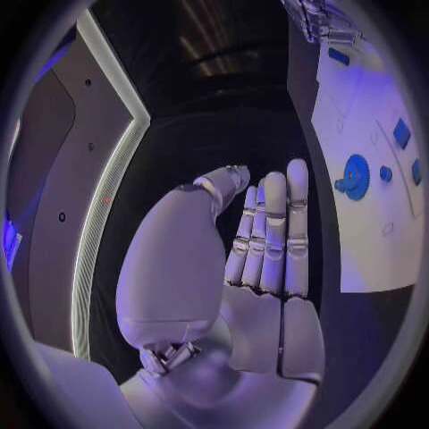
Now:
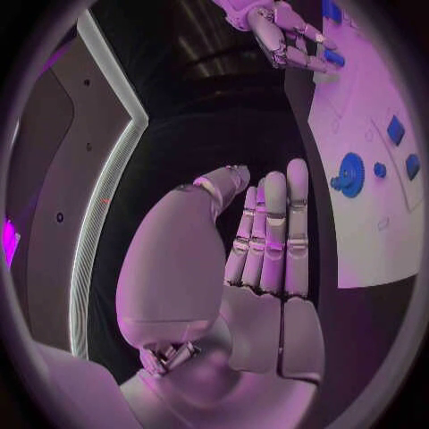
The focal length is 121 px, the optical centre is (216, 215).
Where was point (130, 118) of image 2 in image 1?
[132, 118]
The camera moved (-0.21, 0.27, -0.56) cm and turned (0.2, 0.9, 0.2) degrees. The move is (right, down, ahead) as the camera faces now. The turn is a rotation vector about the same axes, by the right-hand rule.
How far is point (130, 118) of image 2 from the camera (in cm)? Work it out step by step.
Same point in image 1: (132, 118)
Lens distortion: too large to triangulate
Depth by eye ≈ 125.0 cm
